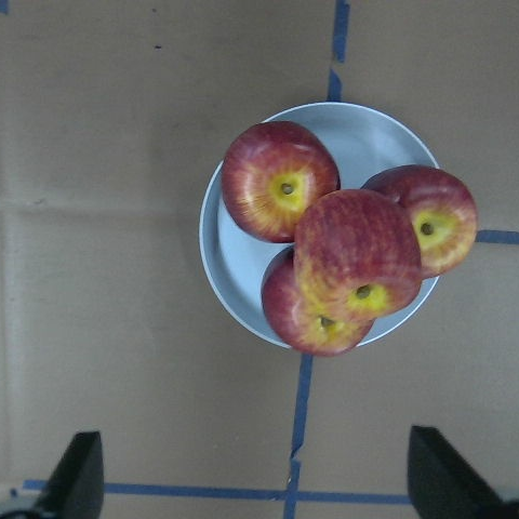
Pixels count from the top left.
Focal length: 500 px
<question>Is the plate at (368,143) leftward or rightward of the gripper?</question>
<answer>Right.</answer>
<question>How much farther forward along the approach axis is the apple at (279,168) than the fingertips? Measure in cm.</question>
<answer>Approx. 15.1 cm.</answer>
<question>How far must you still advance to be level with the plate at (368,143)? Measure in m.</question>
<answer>Approx. 0.217 m.</answer>
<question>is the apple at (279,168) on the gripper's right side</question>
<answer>Yes.</answer>
